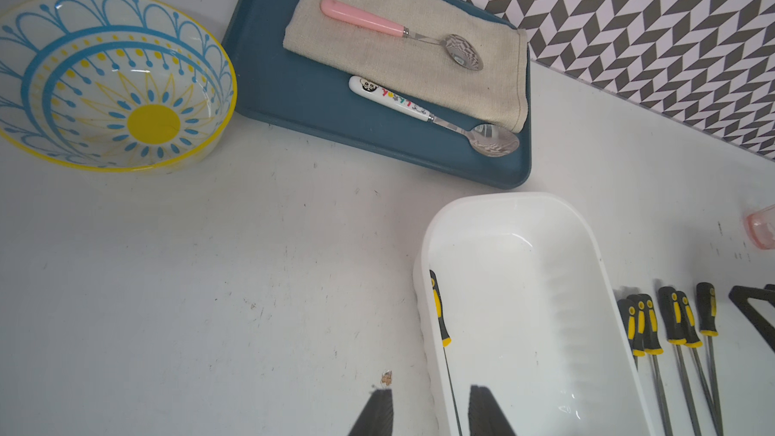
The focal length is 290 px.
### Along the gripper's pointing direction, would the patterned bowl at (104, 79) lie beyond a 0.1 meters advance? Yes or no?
Yes.

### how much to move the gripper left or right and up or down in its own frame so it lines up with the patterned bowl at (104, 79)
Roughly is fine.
Left by 0.24 meters; up by 0.08 meters.

